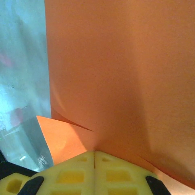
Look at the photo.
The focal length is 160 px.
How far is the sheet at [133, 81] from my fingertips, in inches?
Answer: 2.1 inches
